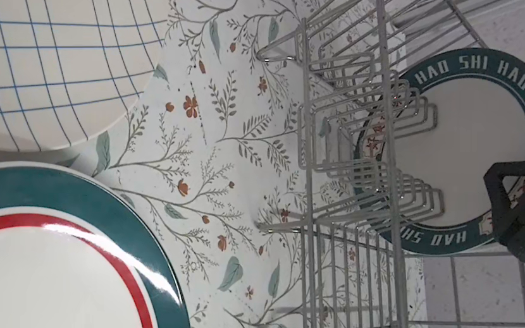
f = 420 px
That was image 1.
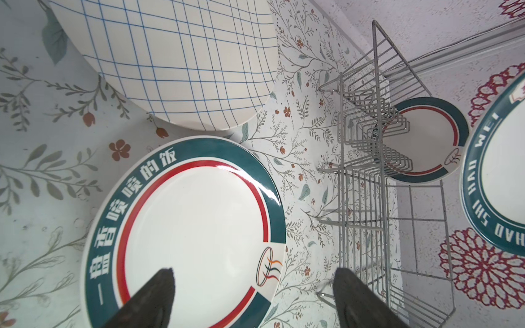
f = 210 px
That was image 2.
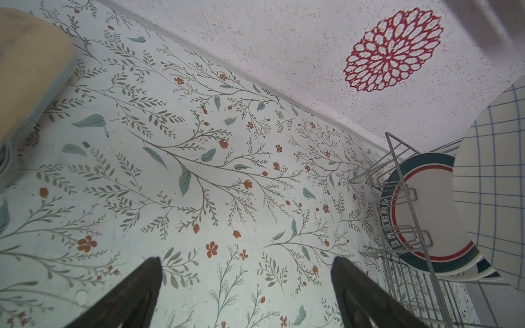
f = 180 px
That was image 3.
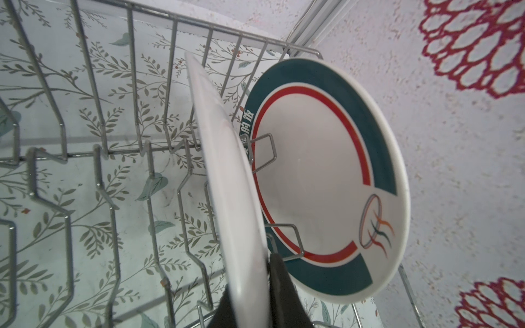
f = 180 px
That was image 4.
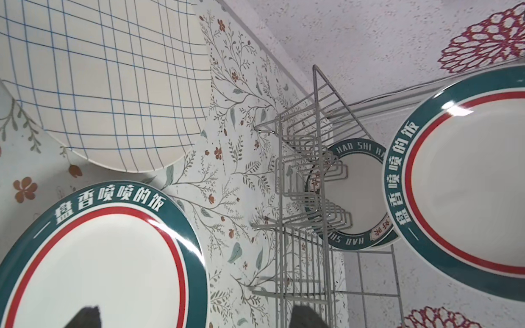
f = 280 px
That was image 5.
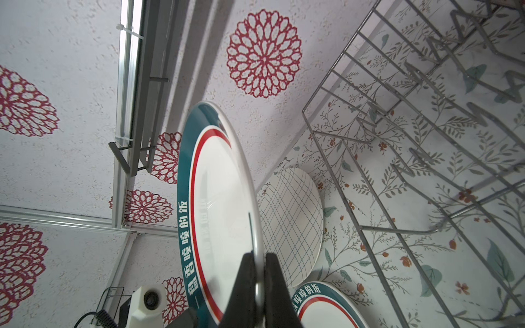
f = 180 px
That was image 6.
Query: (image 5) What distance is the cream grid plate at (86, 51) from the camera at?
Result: roughly 21.9 cm
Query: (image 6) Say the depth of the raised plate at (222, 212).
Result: roughly 17.5 cm
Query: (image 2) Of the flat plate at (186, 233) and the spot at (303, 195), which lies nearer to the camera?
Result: the flat plate at (186, 233)
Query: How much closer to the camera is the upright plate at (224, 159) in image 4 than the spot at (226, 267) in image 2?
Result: 15.2 cm
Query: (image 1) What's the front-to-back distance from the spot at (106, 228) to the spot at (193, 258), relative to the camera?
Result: roughly 8.7 cm
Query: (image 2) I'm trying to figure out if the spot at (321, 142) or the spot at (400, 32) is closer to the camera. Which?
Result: the spot at (321, 142)
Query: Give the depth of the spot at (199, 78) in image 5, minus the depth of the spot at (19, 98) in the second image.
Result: 20.9 cm
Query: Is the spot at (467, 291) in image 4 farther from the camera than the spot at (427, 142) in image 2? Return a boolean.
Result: false
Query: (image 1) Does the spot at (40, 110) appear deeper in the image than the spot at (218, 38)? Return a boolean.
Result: false
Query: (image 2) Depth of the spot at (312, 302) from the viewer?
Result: roughly 33.1 cm
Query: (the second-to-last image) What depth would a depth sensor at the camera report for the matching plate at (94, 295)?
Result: roughly 20.1 cm
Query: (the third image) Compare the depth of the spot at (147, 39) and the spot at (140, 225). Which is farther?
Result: the spot at (147, 39)
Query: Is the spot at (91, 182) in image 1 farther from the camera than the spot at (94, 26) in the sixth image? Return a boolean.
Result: false
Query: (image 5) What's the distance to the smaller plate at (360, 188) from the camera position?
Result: roughly 53.0 cm
